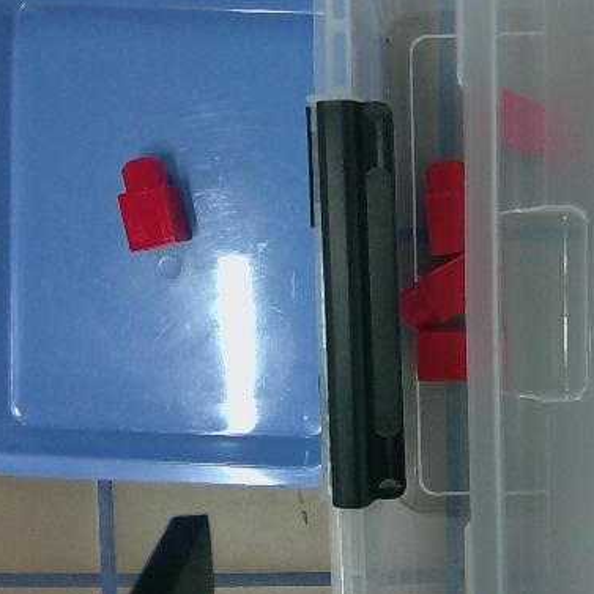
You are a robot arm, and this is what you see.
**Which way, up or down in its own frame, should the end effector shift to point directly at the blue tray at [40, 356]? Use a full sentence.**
For pointing at the blue tray at [40, 356], the required vertical shift in the gripper's frame is down.

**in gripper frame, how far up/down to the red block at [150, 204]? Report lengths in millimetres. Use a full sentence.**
The gripper's vertical error to the red block at [150, 204], expressed in its own frame, is 62 mm up.

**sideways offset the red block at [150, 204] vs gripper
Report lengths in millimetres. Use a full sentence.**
Measured sideways from the fingers, the position of the red block at [150, 204] is 157 mm to the left.

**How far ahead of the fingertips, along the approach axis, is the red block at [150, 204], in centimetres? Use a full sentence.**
For the fingertips to be even with the red block at [150, 204], the arm must advance 31 cm.

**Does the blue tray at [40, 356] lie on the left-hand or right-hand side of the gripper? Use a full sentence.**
Relative to the gripper, the blue tray at [40, 356] is on the left.

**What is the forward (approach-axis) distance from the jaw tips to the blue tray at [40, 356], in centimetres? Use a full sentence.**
The blue tray at [40, 356] lies ahead of the gripper tips, along the gripper axis, by 33 cm.

